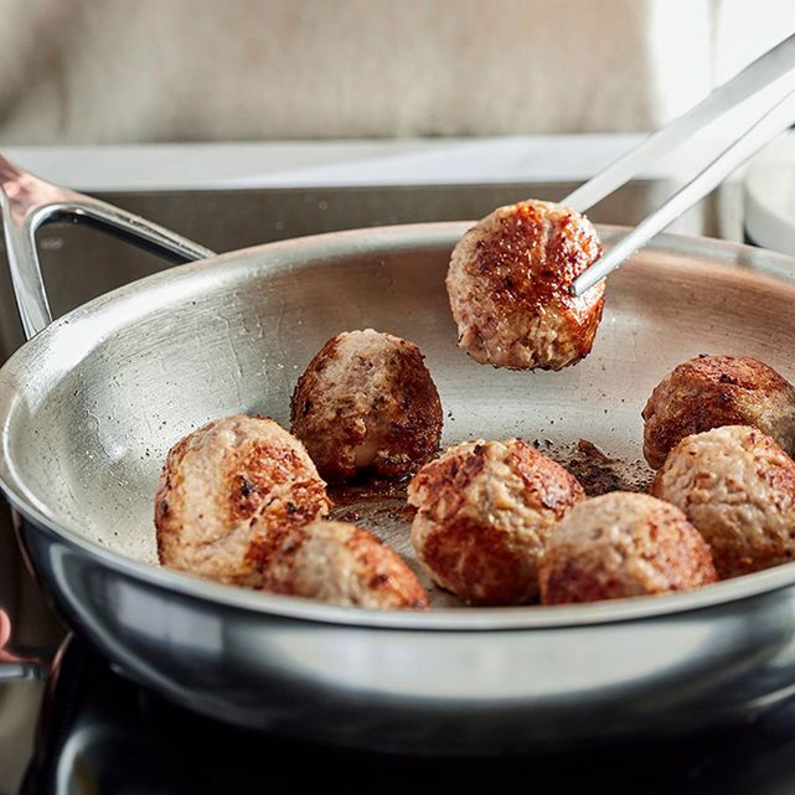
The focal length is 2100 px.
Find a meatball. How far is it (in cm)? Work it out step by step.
Pixel: (489, 517)
Edge pixels: (447, 589), (530, 445)
Span in pixels = sqrt((530 - 447)^2 + (589 - 445)^2) = 166 px
True span ≈ 4.3 cm
Depth = focal length * true span / span in pixels = 2100 * 4.3 / 166 = 54.4 cm
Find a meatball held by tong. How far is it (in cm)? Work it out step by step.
Pixel: (526, 287)
Edge pixels: (516, 367), (536, 201)
Span in pixels = sqrt((536 - 516)^2 + (367 - 201)^2) = 167 px
True span ≈ 4.8 cm
Depth = focal length * true span / span in pixels = 2100 * 4.8 / 167 = 60.4 cm
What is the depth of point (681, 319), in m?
0.698
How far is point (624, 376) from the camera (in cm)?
70.0
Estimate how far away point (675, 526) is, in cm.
50.3
